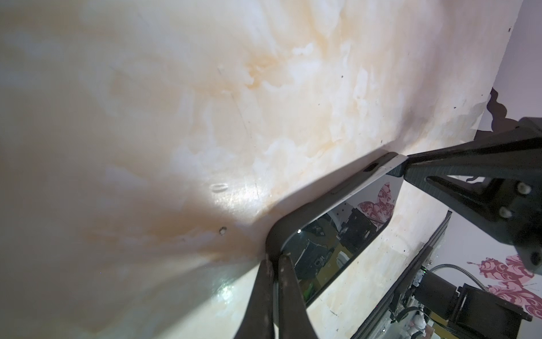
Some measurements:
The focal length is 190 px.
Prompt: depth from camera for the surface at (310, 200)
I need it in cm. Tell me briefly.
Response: Seen from the camera, the surface at (310, 200) lies at a depth of 11.6 cm.

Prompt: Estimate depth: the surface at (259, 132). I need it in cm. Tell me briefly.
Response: The distance between the lens and the surface at (259, 132) is 7.9 cm.

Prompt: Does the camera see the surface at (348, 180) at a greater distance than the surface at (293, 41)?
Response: Yes.

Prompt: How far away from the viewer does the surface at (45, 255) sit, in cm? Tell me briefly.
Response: The distance between the lens and the surface at (45, 255) is 5.1 cm.

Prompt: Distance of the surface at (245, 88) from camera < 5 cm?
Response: No.

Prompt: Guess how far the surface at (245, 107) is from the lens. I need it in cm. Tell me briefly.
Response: The camera is separated from the surface at (245, 107) by 7.2 cm.

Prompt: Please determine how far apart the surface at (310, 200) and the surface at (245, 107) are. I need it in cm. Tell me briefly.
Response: distance from the surface at (310, 200) to the surface at (245, 107) is roughly 6.8 cm

